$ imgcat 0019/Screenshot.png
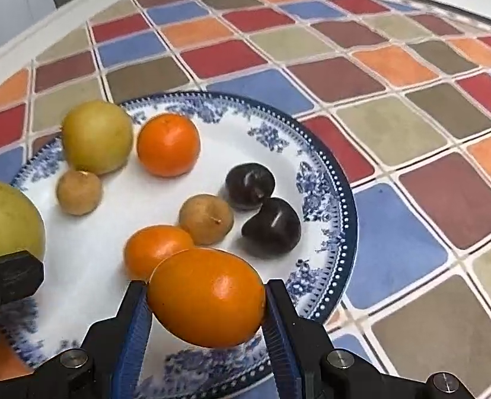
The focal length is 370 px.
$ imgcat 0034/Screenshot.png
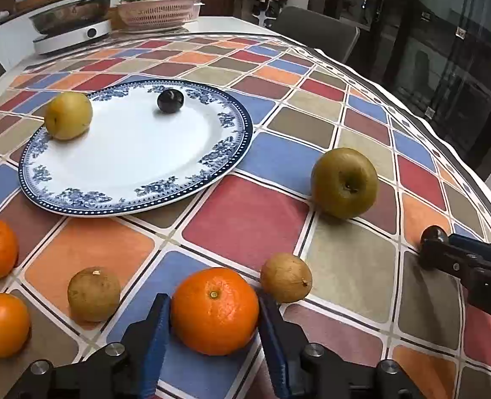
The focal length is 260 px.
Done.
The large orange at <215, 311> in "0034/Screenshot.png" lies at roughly 3.7 inches from the camera.
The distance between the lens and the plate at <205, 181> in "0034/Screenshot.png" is 6.7 inches.
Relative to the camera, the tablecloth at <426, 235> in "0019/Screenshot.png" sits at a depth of 7.8 inches.
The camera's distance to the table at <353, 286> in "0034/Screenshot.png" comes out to 5.8 inches.
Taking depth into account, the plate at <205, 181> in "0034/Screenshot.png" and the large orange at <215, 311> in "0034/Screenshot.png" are 3.7 inches apart.
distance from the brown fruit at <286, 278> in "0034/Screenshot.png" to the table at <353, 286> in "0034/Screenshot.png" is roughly 2.2 inches
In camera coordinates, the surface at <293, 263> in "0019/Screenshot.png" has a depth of 7.1 inches.
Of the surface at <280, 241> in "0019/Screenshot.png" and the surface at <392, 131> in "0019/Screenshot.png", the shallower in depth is the surface at <280, 241> in "0019/Screenshot.png".
